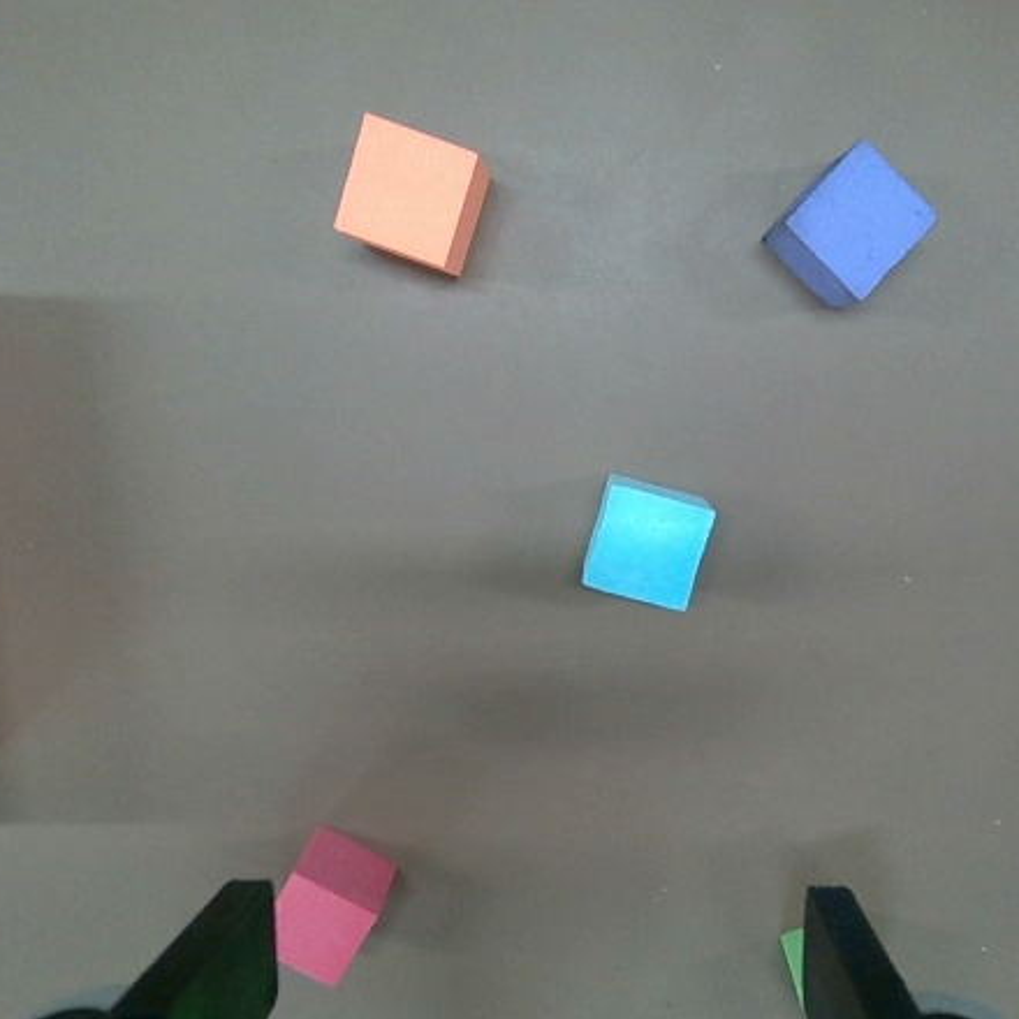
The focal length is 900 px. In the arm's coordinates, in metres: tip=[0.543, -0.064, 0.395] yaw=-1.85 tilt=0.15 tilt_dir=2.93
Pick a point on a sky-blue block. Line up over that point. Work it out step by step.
Sky-blue block: pixel (651, 531)
Where the gripper would land: (575, 511)
Offset right in the picture ≈ 0.043 m
Offset up in the picture ≈ -0.001 m
Picture right, in the arm's axes = (cos(yaw), sin(yaw)) = (cos(-1.85), sin(-1.85)) = (-0.276, -0.961)
Picture up, in the arm's axes = (-sin(yaw), cos(yaw)) = (0.961, -0.276)
Move = offset right · picture right + offset up · picture up = 0.043 · (-0.276, -0.961) + (-0.001) · (0.961, -0.276) = (-0.013, -0.041) m
Target = tip + move = (0.543, -0.064) + (-0.013, -0.041) = (0.530, -0.105) m
Length of the move = √((-0.013)² + (-0.041)²) = 0.043 m
Lined up before moving (within 0.02 m)? 0.043 ≥ 0.02, so no
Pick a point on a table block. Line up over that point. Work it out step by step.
Table block: pixel (332, 897)
Where the gripper would land: (575, 511)
Offset right in the picture ≈ -0.155 m
Offset up in the picture ≈ -0.224 m
Picture right, in the arm's axes = (cos(yaw), sin(yaw)) = (cos(-1.85), sin(-1.85)) = (-0.276, -0.961)
Picture up, in the arm's axes = (-sin(yaw), cos(yaw)) = (0.961, -0.276)
Move = offset right · picture right + offset up · picture up = -0.155 · (-0.276, -0.961) + (-0.224) · (0.961, -0.276) = (-0.172, 0.211) m
Target = tip + move = (0.543, -0.064) + (-0.172, 0.211) = (0.371, 0.147) m
Length of the move = √((-0.172)² + 0.211²) = 0.272 m
Lined up before moving (within 0.02 m)? 0.272 ≥ 0.02, so no
